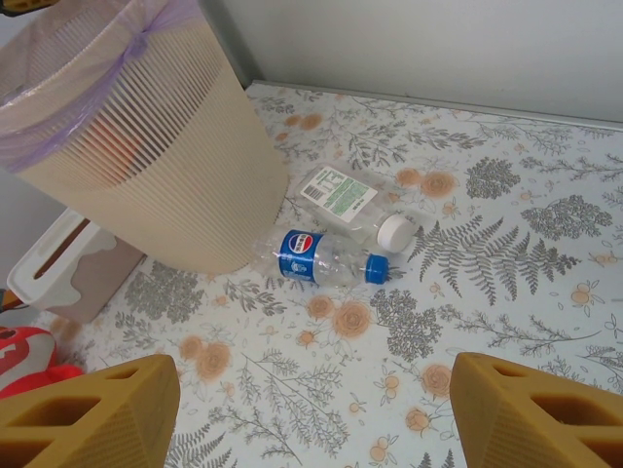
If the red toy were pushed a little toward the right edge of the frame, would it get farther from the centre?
no

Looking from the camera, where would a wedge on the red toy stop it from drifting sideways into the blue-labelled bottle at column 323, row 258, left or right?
right

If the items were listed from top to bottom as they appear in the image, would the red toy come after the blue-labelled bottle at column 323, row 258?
yes

